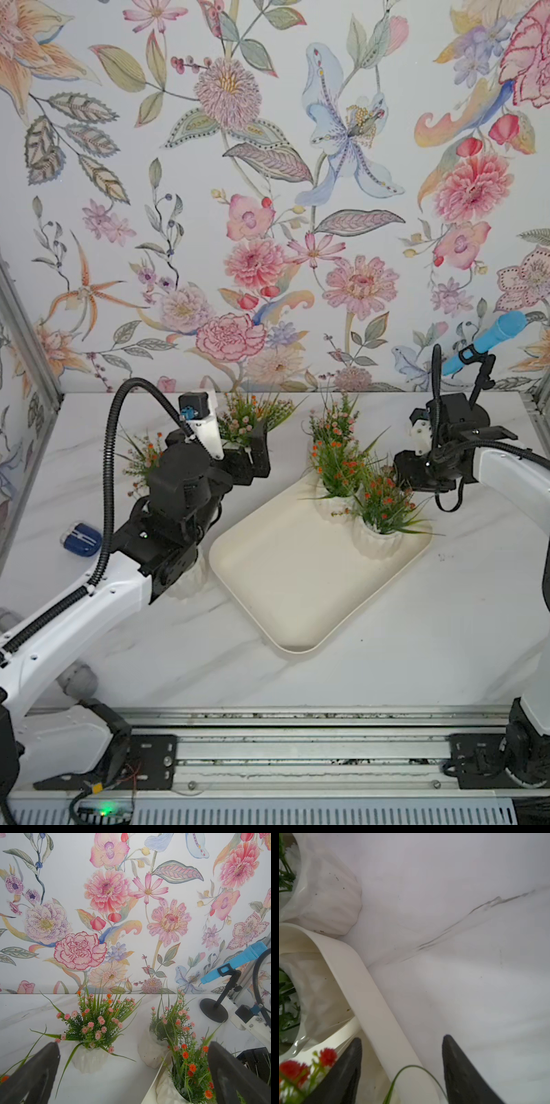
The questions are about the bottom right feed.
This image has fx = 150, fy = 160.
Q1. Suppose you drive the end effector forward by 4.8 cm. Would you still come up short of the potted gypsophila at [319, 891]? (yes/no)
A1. yes

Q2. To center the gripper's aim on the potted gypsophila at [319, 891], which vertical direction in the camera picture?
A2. From the wrist cam's viewpoint, getting the tool on the potted gypsophila at [319, 891] means going up.

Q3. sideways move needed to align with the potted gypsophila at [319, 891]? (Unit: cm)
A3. The left/right gap between the gripper fingers and the potted gypsophila at [319, 891] measures 7.1 cm to the left.

